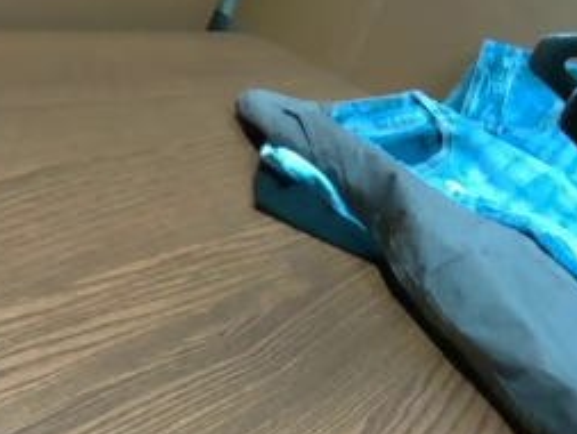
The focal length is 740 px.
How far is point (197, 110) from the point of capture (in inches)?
29.07

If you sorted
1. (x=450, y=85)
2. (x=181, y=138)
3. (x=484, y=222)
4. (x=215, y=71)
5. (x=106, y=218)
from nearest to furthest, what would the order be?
(x=106, y=218) → (x=484, y=222) → (x=181, y=138) → (x=215, y=71) → (x=450, y=85)

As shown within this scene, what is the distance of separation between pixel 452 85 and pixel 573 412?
60.7 cm

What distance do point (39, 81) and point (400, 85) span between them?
20.16 inches

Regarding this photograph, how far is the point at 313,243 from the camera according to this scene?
57.4cm

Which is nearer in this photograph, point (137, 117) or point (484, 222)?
point (484, 222)

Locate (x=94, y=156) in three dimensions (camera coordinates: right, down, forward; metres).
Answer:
(-0.150, -0.047, 0.563)

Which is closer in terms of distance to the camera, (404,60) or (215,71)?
(215,71)

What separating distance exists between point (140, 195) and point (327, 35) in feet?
1.928

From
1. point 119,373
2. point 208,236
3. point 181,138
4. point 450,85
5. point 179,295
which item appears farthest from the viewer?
point 450,85

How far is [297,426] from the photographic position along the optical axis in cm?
37.6

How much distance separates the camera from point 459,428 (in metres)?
0.434

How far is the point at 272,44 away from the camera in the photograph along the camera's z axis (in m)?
1.097

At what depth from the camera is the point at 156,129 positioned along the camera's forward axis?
2.156 ft

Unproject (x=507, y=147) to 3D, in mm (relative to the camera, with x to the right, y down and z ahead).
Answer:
(185, -58, 697)

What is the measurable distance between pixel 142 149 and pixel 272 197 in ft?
0.371

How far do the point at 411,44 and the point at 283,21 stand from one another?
19.2 cm

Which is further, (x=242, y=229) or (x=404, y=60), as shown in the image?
(x=404, y=60)

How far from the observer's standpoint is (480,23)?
3.123 feet

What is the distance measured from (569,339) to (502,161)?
9.32 inches

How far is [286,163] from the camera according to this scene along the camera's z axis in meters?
0.634

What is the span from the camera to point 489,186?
68.5 cm

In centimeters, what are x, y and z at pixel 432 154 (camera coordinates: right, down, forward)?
(12.2, -5.3, 69.5)
